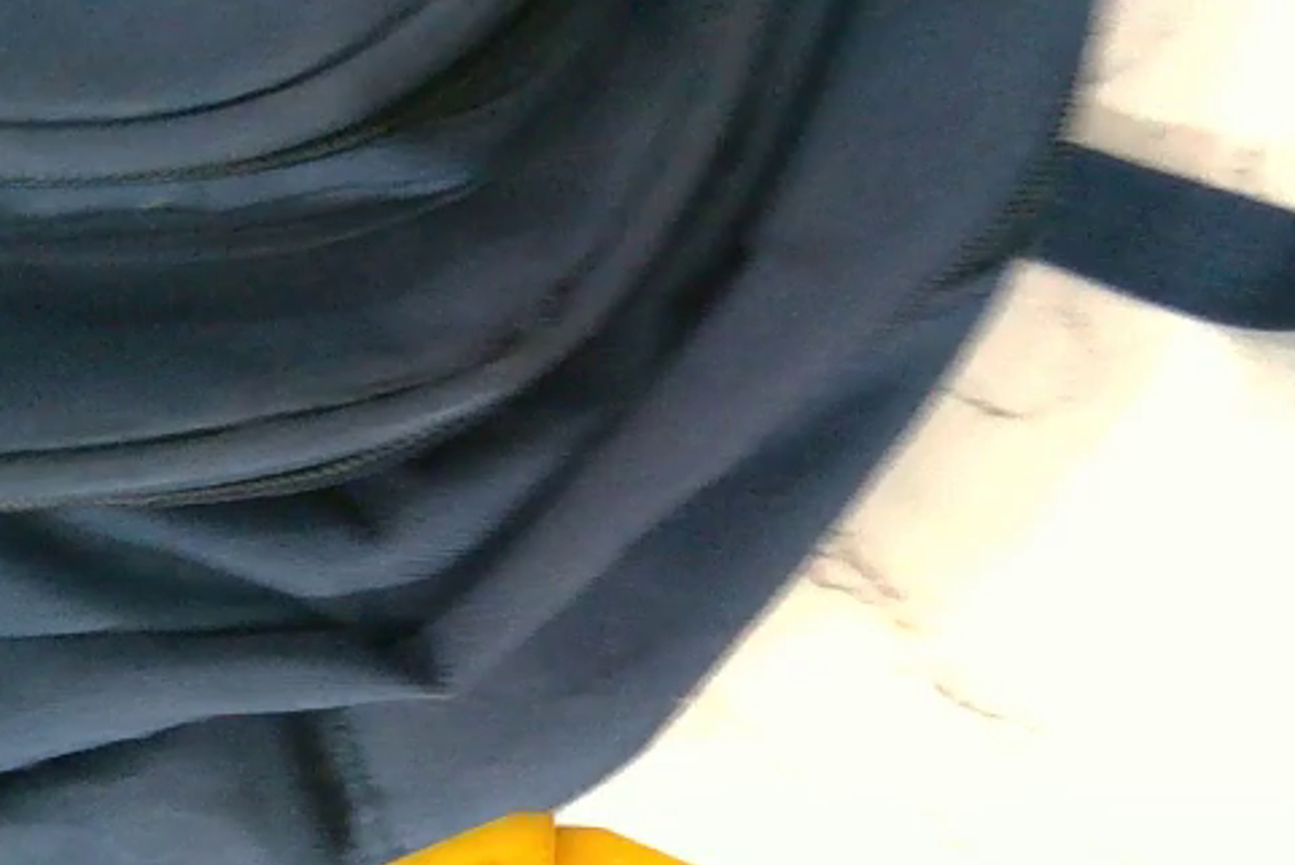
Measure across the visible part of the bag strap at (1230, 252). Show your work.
Actual size ≈ 2.1 cm
Endpoints: (1215, 318), (1244, 198)
Size in the image = √((1244 − 1215)² + (318 − 198)²) = 123 px
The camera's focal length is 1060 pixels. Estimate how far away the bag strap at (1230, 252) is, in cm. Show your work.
Depth = focal length × actual size / size in the image = 1060 × 2.1 / 123 = 18.1 cm
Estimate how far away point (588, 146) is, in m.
0.162
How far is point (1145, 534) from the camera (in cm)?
18.6
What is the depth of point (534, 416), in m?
0.166
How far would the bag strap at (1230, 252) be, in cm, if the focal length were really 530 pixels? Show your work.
Depth = focal length × actual size / size in the image = 530 × 2.1 / 123 = 9.0 cm
